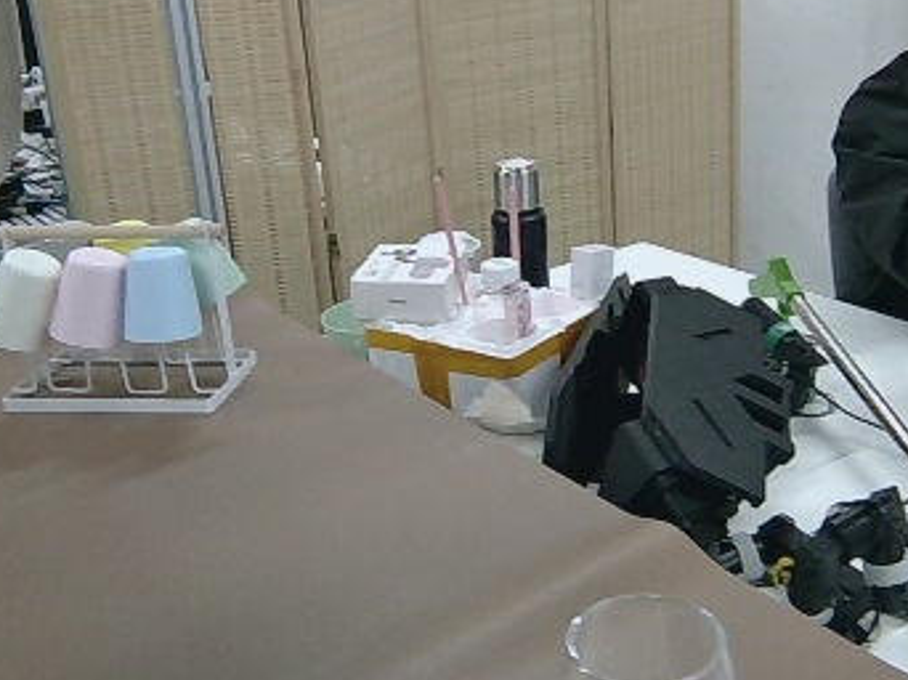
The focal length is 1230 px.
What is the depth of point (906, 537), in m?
0.945
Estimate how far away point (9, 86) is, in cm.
199.4
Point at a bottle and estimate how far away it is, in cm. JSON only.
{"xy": [519, 173], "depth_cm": 147.4}
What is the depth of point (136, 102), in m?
1.985
